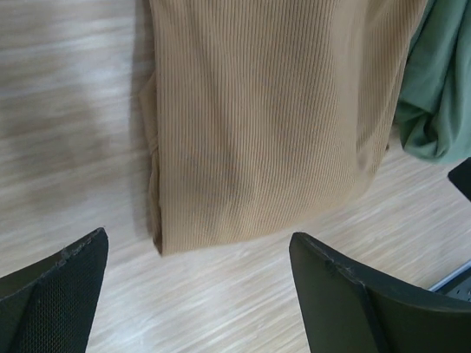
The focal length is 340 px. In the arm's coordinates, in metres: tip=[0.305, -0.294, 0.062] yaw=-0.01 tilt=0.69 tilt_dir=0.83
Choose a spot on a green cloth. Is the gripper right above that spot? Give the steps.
Green cloth: at (440, 113)
Going straight down, the gripper lands at: (173, 212)
Offset right in the picture ≈ 0.191 m
Offset up in the picture ≈ 0.039 m
Picture right, in the arm's axes = (cos(yaw), sin(yaw)) = (cos(-0.01), sin(-0.01)) = (1.000, -0.010)
Picture up, in the arm's axes = (-sin(yaw), cos(yaw)) = (0.010, 1.000)
Move = offset right × picture right + offset up × picture up = 0.191 × (1.000, -0.010) + 0.039 × (0.010, 1.000) = (0.191, 0.037) m
Target = tip + move = (0.305, -0.294) + (0.191, 0.037) = (0.496, -0.257) m
Length of the move = √(0.191² + 0.037²) = 0.195 m
Lined up (within 0.02 m)? 0.195 ≥ 0.02, so no
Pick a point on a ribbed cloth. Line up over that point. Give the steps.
Ribbed cloth: at (269, 98)
Going straight down, the gripper lands at: (173, 212)
Offset right in the picture ≈ 0.042 m
Offset up in the picture ≈ 0.055 m
Picture right, in the arm's axes = (cos(yaw), sin(yaw)) = (cos(-0.01), sin(-0.01)) = (1.000, -0.010)
Picture up, in the arm's axes = (-sin(yaw), cos(yaw)) = (0.010, 1.000)
Move = offset right × picture right + offset up × picture up = 0.042 × (1.000, -0.010) + 0.055 × (0.010, 1.000) = (0.043, 0.055) m
Target = tip + move = (0.305, -0.294) + (0.043, 0.055) = (0.348, -0.239) m
Length of the move = √(0.043² + 0.055²) = 0.070 m
Lined up before the move (within 0.02 m)? 0.070 ≥ 0.02, so no
